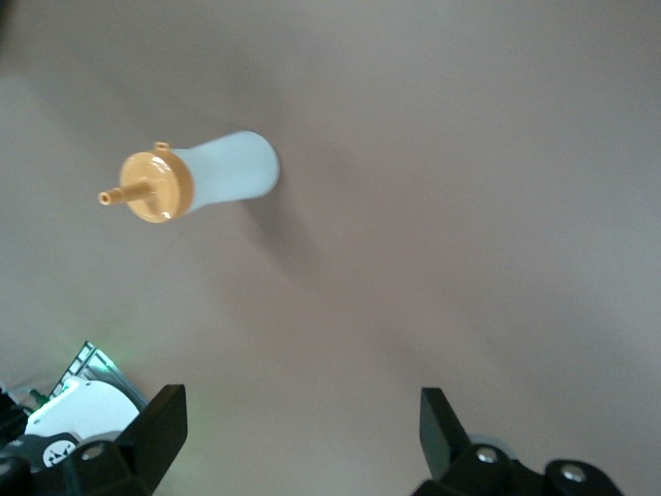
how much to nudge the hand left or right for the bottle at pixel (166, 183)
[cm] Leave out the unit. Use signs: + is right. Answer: -10.8
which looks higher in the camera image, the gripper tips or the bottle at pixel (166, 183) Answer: the bottle at pixel (166, 183)
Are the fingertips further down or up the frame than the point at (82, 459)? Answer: up
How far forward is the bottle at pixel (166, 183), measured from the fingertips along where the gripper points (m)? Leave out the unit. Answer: 0.136
